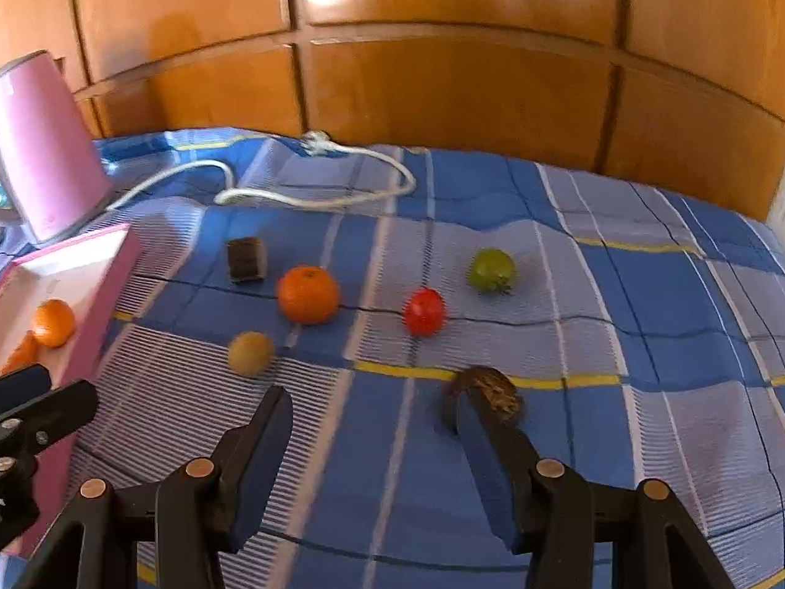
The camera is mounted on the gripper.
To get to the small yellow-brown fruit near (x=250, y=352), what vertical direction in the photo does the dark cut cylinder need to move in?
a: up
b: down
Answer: b: down
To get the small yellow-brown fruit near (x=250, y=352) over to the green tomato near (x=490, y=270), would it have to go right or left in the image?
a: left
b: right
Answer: b: right
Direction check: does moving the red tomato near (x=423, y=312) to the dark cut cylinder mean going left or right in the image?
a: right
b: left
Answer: b: left
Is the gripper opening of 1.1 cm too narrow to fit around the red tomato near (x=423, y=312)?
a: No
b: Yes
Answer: b: Yes
